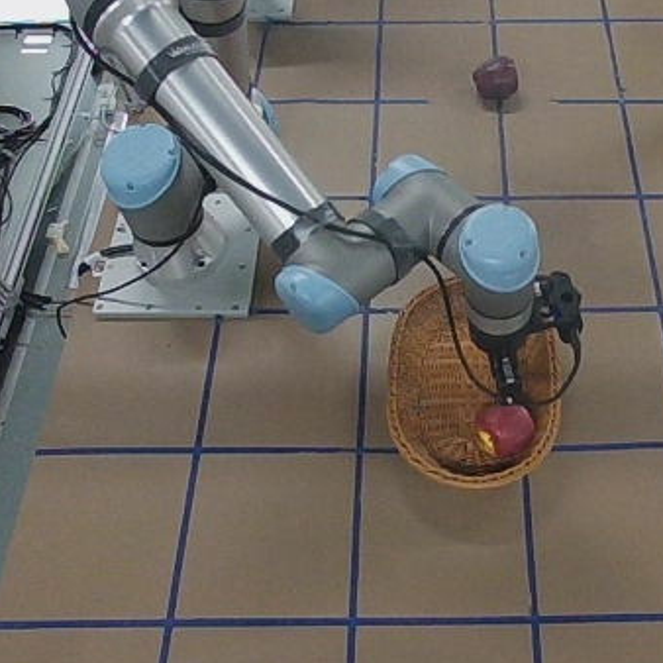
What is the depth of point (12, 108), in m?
2.331
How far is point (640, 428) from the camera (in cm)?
107.5
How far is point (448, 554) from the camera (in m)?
0.989
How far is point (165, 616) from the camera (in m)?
0.952
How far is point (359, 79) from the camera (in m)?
1.452
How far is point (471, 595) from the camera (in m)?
0.961
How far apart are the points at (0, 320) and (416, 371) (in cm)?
144.5
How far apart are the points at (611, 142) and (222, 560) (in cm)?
99.4
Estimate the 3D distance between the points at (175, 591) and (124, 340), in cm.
41.6
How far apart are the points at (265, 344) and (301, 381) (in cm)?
9.2
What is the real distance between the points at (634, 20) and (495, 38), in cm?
30.6
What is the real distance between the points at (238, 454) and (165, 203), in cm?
38.1
